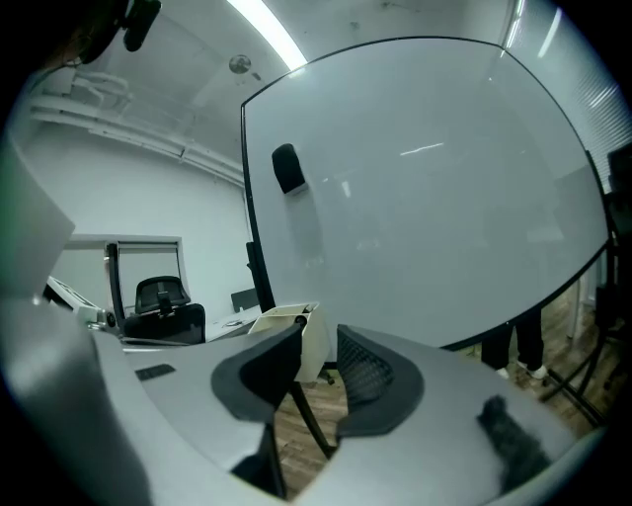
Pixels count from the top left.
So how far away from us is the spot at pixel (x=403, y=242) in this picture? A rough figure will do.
9 inches

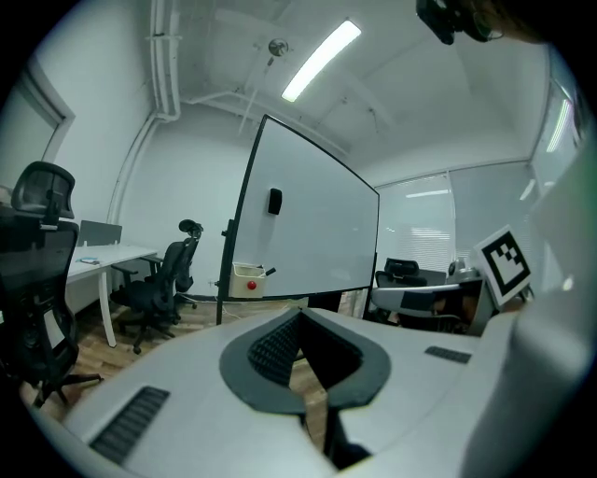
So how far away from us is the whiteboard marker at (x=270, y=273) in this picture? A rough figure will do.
20 inches

